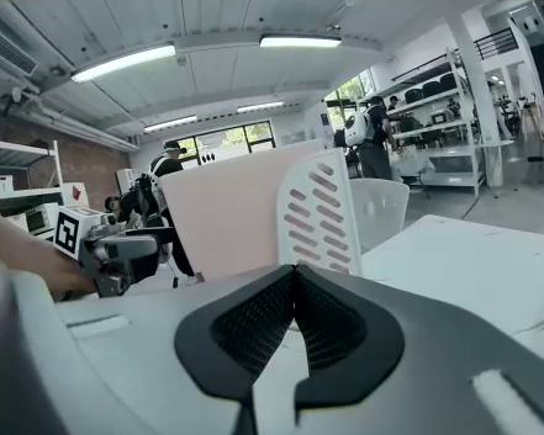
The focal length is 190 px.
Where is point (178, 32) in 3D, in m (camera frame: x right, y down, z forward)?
(-1.215, -2.064, 1.436)

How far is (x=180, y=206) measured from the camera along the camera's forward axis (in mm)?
255

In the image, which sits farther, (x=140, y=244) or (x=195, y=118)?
(x=195, y=118)

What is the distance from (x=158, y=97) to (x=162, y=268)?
3.066m

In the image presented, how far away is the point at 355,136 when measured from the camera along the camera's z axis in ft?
6.112

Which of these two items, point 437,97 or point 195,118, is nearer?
point 437,97

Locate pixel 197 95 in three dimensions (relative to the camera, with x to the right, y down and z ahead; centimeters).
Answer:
(-165.1, -247.6, 331.5)

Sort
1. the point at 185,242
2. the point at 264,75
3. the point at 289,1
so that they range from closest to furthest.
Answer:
the point at 185,242 < the point at 289,1 < the point at 264,75

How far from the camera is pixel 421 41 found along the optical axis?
3647mm

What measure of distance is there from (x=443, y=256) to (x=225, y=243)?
1.609 ft

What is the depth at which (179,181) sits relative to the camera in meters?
0.245

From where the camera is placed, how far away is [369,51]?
7.273 feet

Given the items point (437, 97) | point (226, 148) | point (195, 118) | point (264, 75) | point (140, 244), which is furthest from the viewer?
point (226, 148)

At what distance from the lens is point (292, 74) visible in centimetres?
322.2

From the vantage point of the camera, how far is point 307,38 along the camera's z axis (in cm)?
159.6

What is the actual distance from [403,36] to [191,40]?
11.059 feet

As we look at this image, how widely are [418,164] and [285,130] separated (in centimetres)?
366.0

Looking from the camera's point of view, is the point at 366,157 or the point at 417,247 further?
the point at 366,157

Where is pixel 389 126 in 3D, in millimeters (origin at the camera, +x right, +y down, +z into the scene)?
(1336, -1000, 1696)

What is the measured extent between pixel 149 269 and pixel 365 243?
69.8cm

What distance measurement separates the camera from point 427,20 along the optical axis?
1.194m

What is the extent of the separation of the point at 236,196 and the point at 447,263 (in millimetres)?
481

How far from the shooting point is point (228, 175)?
0.248 metres
